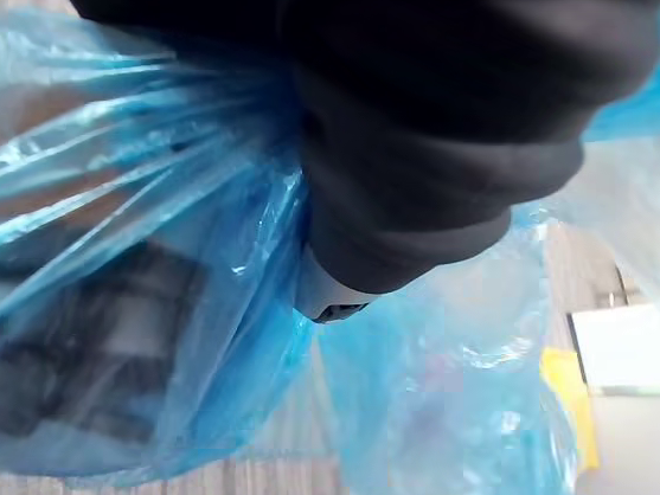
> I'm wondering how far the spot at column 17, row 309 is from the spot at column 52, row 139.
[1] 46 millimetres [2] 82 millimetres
1
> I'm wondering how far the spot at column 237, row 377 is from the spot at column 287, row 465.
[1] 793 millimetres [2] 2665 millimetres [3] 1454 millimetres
1
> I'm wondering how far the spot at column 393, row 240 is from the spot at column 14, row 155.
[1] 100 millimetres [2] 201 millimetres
1
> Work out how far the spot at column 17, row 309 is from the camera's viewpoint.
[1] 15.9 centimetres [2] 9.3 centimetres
2
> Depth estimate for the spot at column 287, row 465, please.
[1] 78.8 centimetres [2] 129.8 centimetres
1
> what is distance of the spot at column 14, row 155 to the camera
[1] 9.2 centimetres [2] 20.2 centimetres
1
